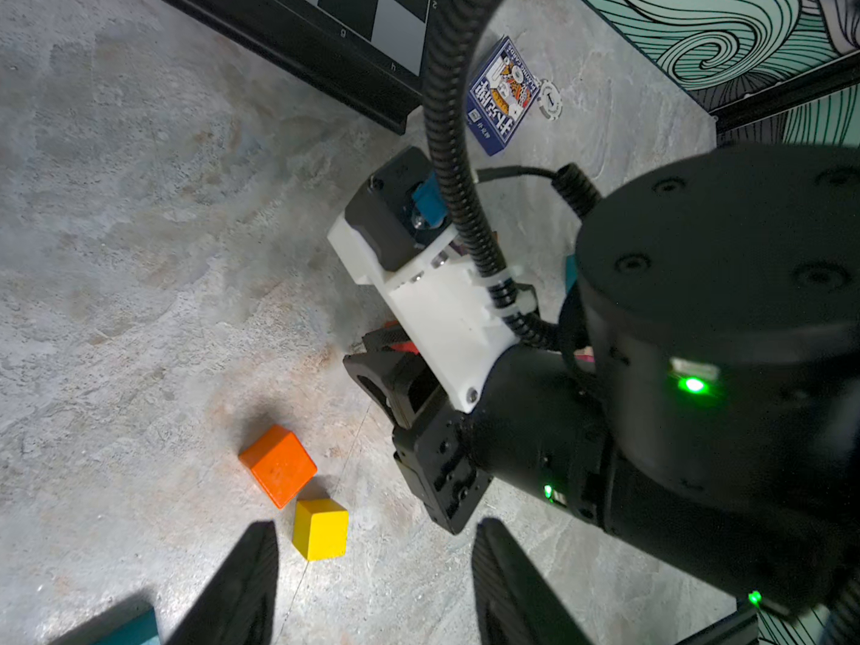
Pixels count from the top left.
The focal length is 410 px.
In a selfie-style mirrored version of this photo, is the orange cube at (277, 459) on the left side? no
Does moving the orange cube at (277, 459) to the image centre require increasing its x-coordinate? yes
